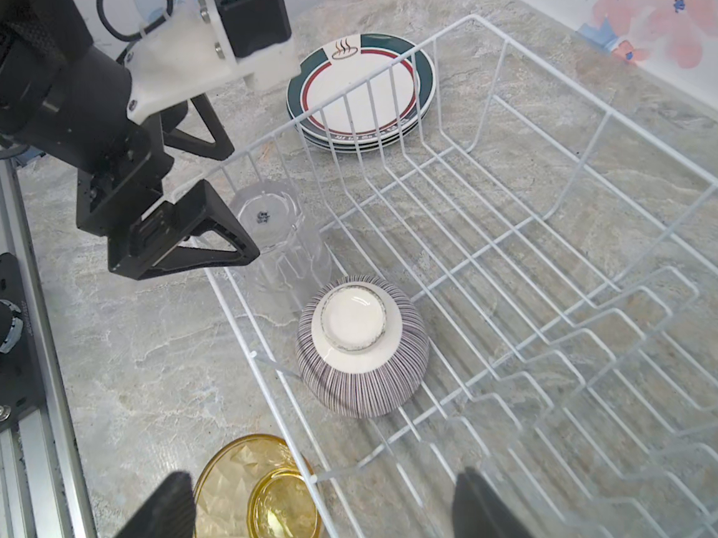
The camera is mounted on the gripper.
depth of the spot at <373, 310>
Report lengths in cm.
I'd say 31.2 centimetres.
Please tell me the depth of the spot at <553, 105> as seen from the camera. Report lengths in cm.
The depth is 49.8 centimetres.
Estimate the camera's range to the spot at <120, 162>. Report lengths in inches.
8.1 inches or so.
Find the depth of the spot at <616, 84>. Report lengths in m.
0.505 metres.
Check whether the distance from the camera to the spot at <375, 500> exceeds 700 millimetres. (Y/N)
N.
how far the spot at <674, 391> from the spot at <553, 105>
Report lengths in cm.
Around 30.3 centimetres.
